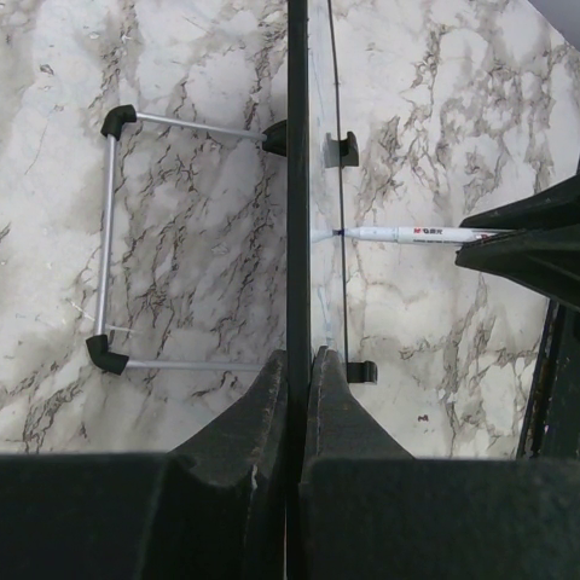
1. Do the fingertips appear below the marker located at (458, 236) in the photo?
yes
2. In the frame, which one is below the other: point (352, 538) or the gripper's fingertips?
point (352, 538)
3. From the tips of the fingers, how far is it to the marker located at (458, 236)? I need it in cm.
16.1
